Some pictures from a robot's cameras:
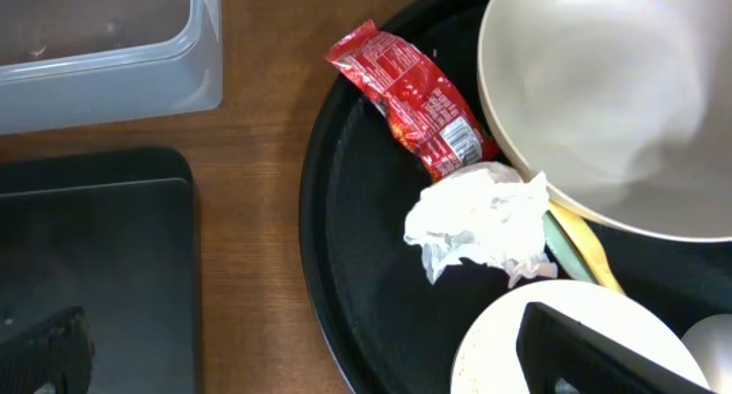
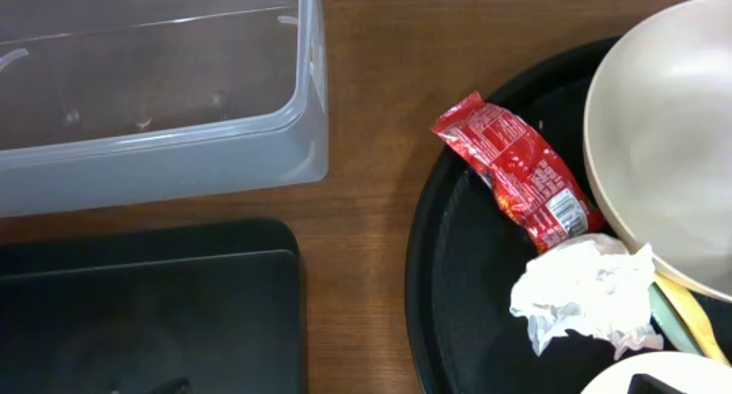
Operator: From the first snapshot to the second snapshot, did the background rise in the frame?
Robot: No.
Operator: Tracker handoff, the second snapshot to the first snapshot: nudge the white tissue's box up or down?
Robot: Up.
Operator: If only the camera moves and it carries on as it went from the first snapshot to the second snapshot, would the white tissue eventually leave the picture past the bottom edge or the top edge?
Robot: The bottom edge.
